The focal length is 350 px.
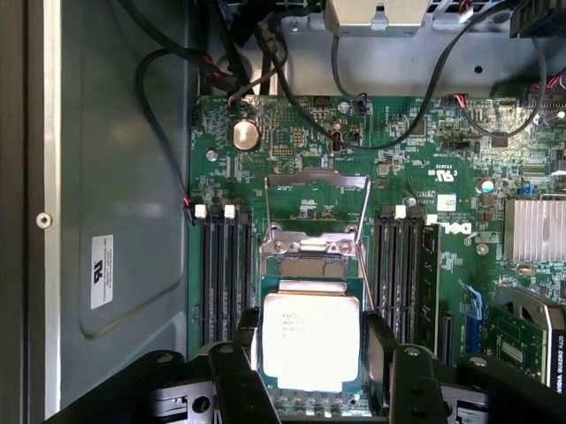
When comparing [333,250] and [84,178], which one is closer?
[84,178]

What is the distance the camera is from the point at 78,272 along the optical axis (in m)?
0.13

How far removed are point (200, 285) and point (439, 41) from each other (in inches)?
10.00

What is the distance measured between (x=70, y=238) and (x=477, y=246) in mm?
247

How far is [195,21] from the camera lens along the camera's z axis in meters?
0.25

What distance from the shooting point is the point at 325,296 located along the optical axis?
0.460 ft

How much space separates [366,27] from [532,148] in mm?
160

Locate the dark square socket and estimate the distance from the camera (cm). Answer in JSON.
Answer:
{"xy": [306, 267], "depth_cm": 24.7}

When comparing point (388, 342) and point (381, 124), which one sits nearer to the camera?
point (388, 342)

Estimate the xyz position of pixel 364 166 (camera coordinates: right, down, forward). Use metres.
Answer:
(0.058, -0.035, 0.248)

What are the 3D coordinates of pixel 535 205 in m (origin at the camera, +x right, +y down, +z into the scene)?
(0.170, -0.007, 0.232)

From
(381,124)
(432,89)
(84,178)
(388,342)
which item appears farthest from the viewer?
(381,124)

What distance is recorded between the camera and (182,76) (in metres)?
0.24

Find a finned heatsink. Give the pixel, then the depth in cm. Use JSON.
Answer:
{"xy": [536, 230], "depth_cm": 23.2}

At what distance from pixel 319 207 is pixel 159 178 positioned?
0.11 m

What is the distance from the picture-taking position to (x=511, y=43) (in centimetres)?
25.3

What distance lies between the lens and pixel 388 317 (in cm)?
24.7

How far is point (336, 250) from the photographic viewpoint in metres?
0.24

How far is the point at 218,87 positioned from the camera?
0.23m

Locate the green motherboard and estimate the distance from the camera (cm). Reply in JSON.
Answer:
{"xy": [416, 159], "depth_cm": 24.6}

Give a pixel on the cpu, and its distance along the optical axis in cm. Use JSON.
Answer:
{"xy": [310, 339], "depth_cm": 13.8}
